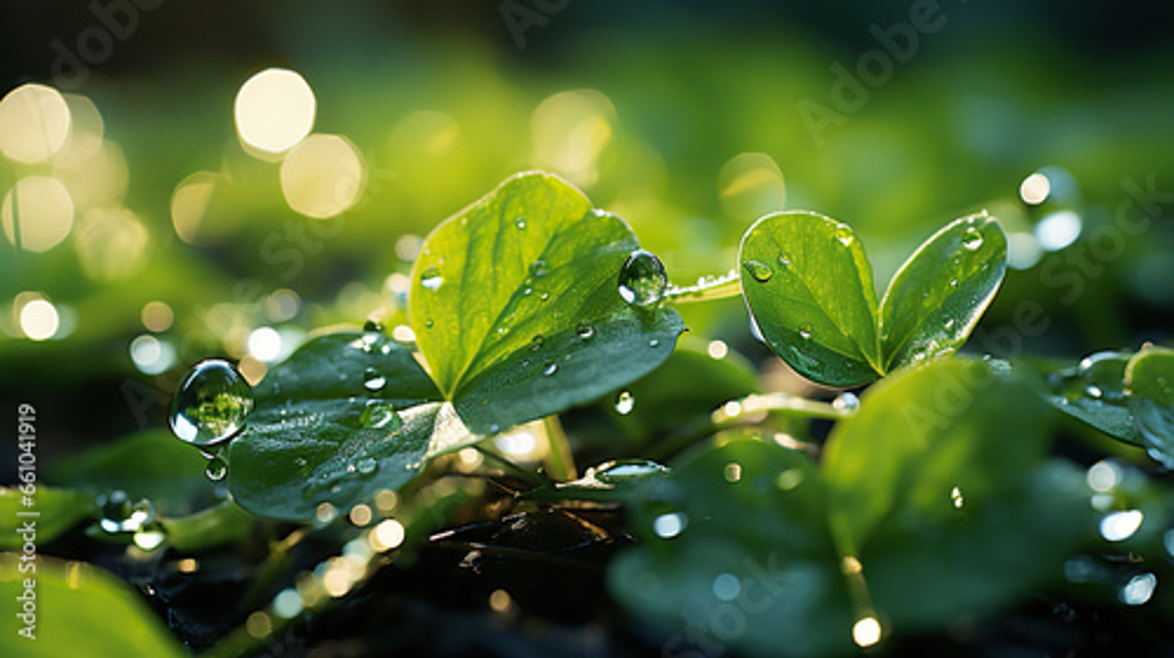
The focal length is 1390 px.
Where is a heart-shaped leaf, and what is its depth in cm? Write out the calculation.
Location: (536, 304)
Endpoints: (412, 318), (663, 287)
Apparent span = √((663 − 412)² + (318 − 287)²) = 253 px
True span ≈ 1.4 cm
Distance from the camera = focal length × true span / apparent span = 1390 × 1.4 / 253 = 7.7 cm
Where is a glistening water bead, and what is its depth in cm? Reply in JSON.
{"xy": [210, 405], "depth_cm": 7.5}
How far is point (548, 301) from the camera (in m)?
0.078
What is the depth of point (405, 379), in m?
0.078
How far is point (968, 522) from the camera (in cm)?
6.2
